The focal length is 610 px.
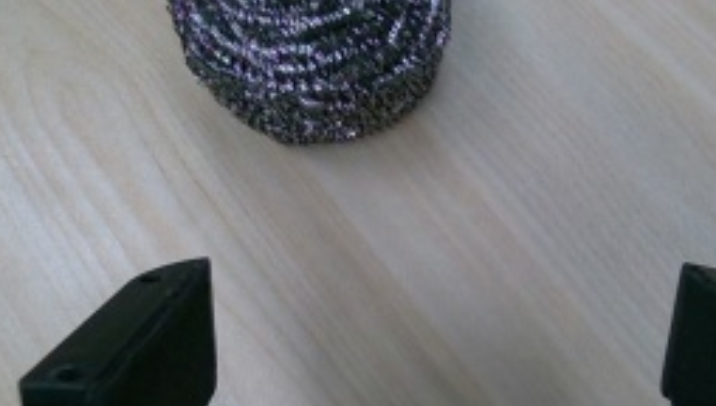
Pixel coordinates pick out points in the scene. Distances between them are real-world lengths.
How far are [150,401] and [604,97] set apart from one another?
12.1cm

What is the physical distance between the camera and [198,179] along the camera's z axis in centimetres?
15.2

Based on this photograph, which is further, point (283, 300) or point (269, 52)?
point (283, 300)

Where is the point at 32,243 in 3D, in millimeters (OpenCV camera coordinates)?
(-80, 10, 153)

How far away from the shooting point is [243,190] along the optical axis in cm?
15.0

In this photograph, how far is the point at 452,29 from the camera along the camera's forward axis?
0.153 meters

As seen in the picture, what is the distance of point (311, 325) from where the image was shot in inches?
5.56

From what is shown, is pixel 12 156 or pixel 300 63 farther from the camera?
pixel 12 156

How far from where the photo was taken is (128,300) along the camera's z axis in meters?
0.082

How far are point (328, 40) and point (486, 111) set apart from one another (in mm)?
49

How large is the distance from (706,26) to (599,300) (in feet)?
0.232

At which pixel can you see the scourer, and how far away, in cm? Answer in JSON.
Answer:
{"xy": [311, 18], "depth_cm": 11.6}

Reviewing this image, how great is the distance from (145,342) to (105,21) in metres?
0.119

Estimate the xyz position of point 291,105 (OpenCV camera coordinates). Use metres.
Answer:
(-0.013, -0.019, 0.122)

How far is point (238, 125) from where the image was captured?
0.154 meters

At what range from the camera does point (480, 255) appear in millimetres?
141

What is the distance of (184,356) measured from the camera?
0.083 meters
